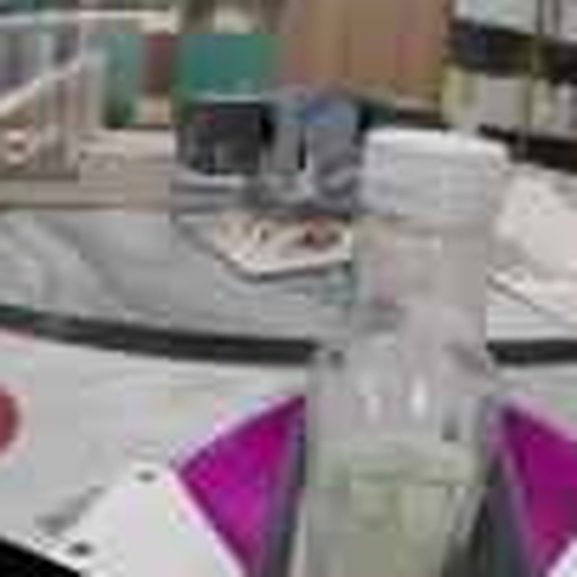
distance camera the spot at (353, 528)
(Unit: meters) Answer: Roughly 0.142m
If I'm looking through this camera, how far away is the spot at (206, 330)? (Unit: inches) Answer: Roughly 17.3in
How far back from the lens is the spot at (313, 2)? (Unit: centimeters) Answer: Roughly 189.3cm
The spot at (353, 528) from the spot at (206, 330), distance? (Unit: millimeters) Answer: Roughly 313mm
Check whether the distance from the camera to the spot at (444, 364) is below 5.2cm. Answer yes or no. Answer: No
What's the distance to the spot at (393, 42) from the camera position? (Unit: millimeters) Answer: Roughly 1951mm
